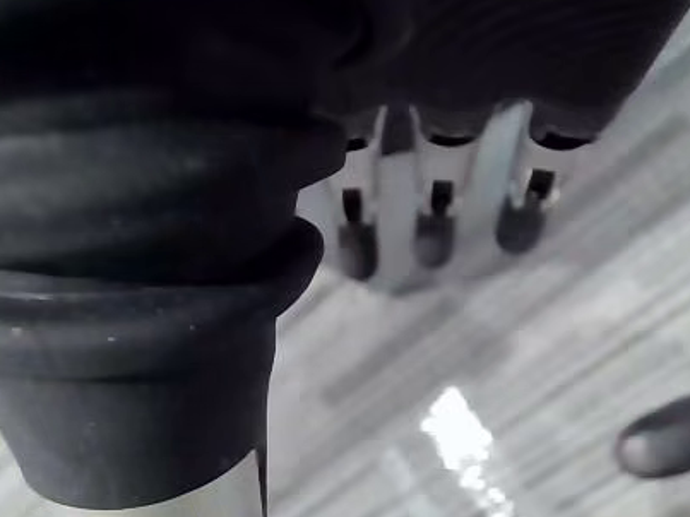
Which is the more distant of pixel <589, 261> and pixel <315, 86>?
pixel <589, 261>
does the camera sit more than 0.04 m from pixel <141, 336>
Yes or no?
yes
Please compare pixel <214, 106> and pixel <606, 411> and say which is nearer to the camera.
pixel <214, 106>
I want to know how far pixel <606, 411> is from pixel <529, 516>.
approx. 0.145 m
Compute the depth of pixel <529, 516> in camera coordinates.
approx. 0.536 m
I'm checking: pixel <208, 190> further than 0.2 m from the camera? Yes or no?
no
